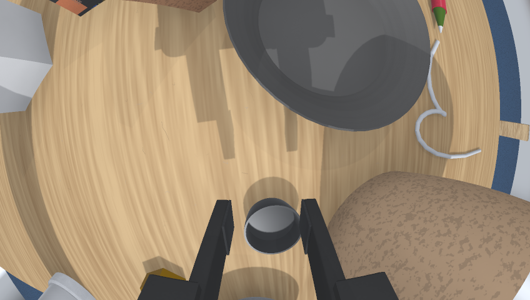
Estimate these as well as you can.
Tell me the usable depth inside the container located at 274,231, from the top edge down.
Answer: 1.3cm
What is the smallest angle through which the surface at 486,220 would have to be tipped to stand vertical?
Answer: 3°
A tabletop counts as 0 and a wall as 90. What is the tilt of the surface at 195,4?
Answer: 90°
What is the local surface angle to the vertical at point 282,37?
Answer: 90°
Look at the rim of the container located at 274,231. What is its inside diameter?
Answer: 3.7cm
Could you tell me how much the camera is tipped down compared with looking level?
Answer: 77°
